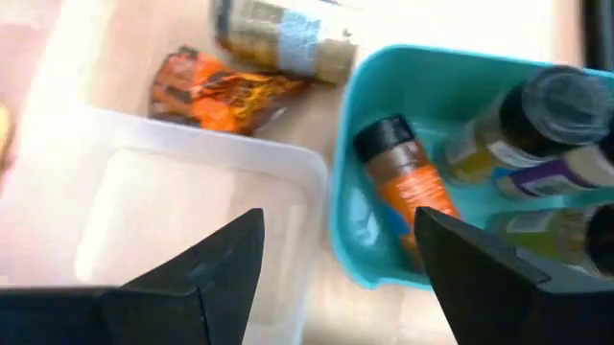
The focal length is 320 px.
Need the left-right offset of the teal bin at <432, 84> wrt the fingertips. Give it in centimeters. Round it. Say it as you would aloud.
Answer:
eight centimetres right
sideways offset the orange label at <414, 190> vs gripper
Give it in centimeters. Round it. Say it as you would aloud.
Answer:
six centimetres right
From the fingertips, how far forward (along the gripper axis) is the teal bin in centimeters? Round it. Say it as you would aloud.
Answer:
thirteen centimetres
in the cam frame, jaws up or down toward the teal bin
Answer:
up
Distance of the orange label at <414, 190> from the lens in centimeters? Round it. Say it as you would aloud.
Answer:
twenty-one centimetres
